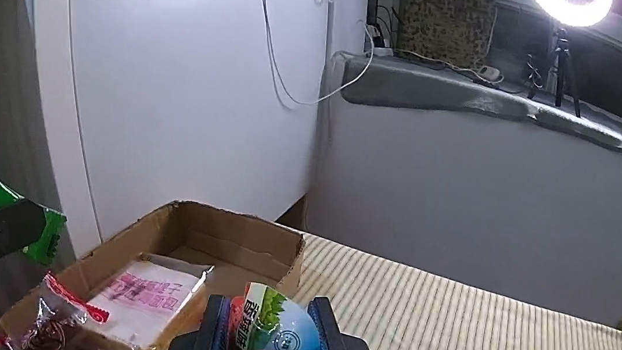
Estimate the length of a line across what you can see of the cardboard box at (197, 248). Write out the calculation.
True span: about 20.7 cm
Edges: (91, 251), (302, 247)
Span in the image = sqrt((302 - 91)^2 + (251 - 247)^2) = 211 px
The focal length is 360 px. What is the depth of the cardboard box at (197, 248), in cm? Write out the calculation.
Distance = focal length * true span / span in the image = 360 * 20.7 / 211 = 35.3 cm
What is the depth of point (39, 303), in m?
0.213
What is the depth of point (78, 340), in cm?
22.6
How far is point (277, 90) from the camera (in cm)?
61.1
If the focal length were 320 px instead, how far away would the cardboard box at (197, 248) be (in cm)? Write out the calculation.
Distance = focal length * true span / span in the image = 320 * 20.7 / 211 = 31.4 cm
